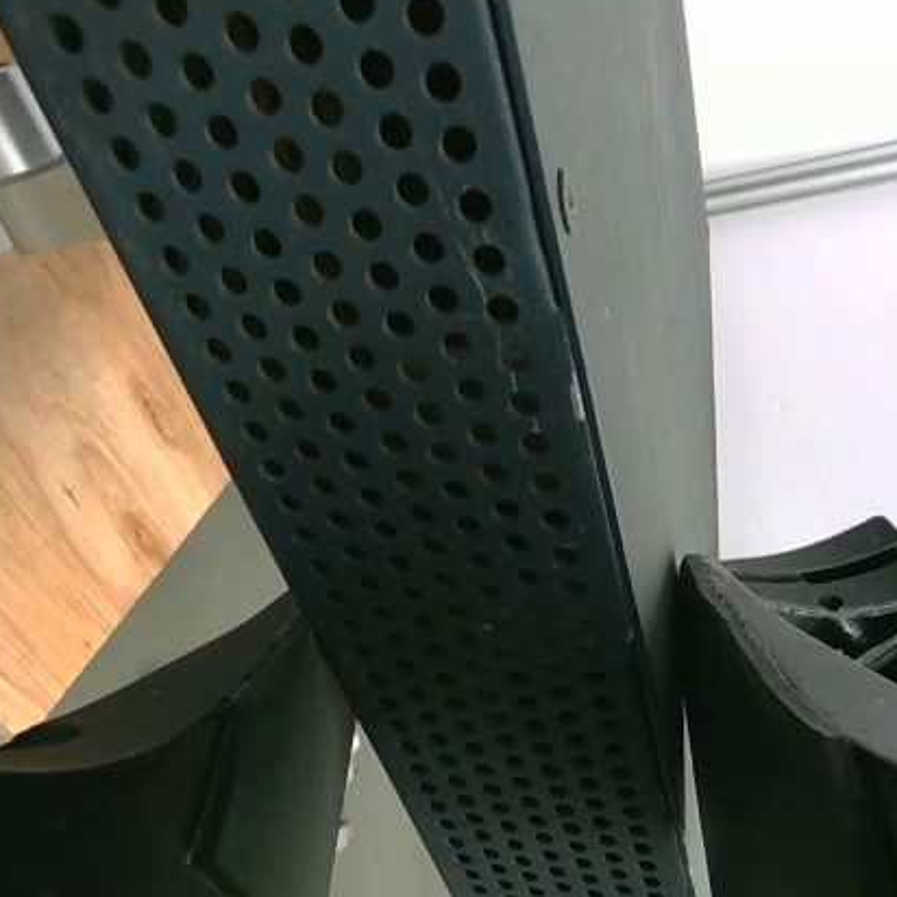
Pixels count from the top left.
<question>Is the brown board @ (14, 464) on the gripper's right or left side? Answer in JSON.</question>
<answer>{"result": "left"}</answer>
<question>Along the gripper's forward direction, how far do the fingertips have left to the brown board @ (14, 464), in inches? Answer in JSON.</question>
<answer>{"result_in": 6.1}</answer>
